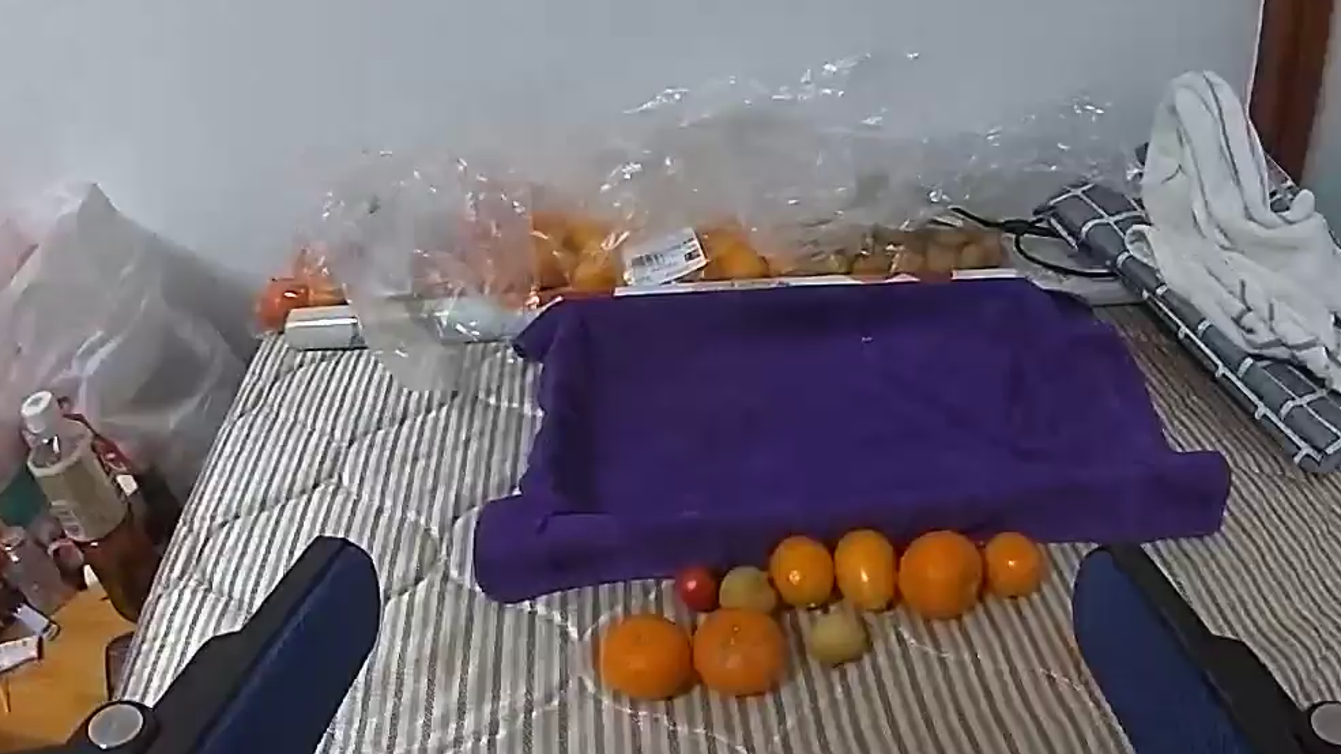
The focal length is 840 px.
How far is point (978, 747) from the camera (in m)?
0.313
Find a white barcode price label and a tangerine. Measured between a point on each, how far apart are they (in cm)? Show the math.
White barcode price label: at (675, 255), depth: about 61.9 cm
Tangerine: at (737, 643), depth: about 33.9 cm
Difference in the image plane: about 18.7 cm
Depth difference = 61.9 - 33.9 = 28.0 cm
Total distance = sqrt(difference in the image plane^2 + depth difference^2) = sqrt(18.7^2 + 28.0^2) = 33.7 cm
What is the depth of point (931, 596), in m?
0.364
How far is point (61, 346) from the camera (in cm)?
49.2
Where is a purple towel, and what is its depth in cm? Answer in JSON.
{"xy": [707, 421], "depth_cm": 50.1}
